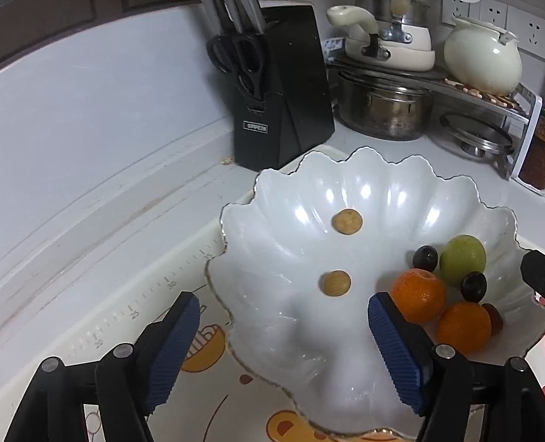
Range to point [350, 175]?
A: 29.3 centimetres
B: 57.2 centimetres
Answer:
A: 29.3 centimetres
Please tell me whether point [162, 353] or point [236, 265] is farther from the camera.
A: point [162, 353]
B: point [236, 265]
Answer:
B: point [236, 265]
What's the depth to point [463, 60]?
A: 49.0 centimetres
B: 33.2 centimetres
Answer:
B: 33.2 centimetres
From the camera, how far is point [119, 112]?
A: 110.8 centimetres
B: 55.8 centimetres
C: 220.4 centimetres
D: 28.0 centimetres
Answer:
D: 28.0 centimetres
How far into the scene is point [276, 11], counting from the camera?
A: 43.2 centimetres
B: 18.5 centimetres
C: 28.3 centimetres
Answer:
C: 28.3 centimetres
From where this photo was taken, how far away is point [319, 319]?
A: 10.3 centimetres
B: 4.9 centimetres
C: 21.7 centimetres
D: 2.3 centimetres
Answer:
C: 21.7 centimetres
